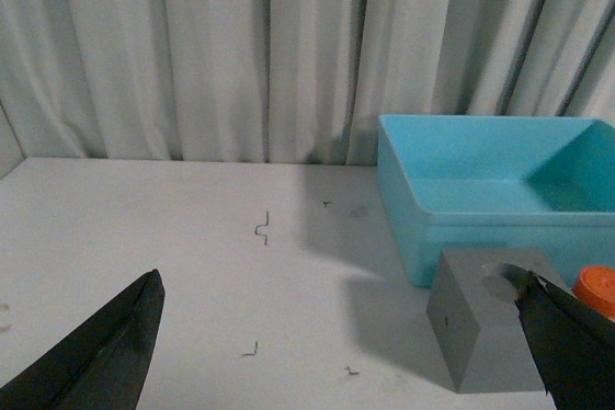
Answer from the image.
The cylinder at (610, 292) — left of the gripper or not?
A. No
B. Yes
A
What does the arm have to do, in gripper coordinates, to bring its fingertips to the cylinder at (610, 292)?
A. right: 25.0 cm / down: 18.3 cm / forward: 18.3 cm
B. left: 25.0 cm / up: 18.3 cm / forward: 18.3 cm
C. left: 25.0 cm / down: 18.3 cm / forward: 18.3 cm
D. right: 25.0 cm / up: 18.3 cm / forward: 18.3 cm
A
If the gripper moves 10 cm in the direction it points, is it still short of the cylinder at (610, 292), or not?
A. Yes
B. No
A
